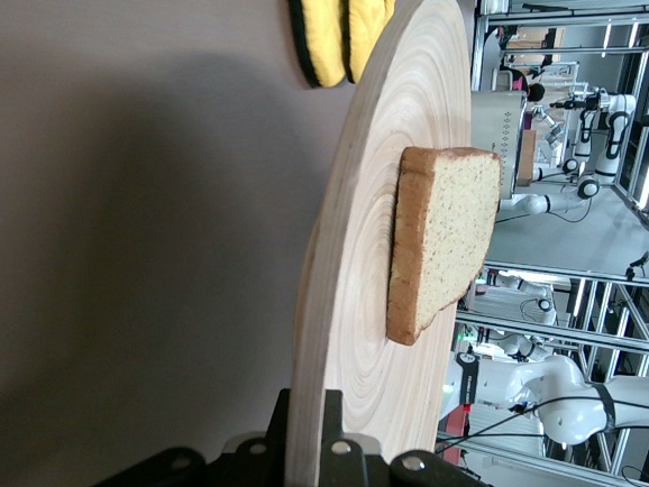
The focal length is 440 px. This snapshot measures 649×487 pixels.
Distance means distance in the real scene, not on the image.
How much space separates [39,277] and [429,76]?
186 mm

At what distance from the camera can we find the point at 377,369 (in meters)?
0.236

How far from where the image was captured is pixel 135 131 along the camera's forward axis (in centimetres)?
18.7

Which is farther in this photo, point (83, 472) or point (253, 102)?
point (253, 102)

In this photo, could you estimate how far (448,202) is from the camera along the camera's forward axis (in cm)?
23.3

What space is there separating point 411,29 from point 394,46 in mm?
27

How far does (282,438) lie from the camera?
0.411ft

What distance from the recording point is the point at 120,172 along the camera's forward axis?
0.601 ft

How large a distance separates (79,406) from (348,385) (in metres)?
0.112

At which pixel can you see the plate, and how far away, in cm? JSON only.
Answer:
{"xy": [367, 257], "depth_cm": 20.4}

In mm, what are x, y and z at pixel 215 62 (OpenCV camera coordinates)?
(-58, -96, 231)

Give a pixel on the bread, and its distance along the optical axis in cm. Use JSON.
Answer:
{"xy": [447, 235], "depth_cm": 24.3}

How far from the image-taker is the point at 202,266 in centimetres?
23.9

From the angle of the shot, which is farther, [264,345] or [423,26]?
[264,345]

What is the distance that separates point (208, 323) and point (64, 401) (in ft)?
0.290

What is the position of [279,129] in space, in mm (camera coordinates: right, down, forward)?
(-31, -78, 302)

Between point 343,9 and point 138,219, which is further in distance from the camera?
point 343,9

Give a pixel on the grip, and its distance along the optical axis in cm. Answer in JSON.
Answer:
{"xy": [346, 470], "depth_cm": 10.5}

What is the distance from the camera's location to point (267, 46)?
0.280 m

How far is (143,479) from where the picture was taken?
10.3 centimetres
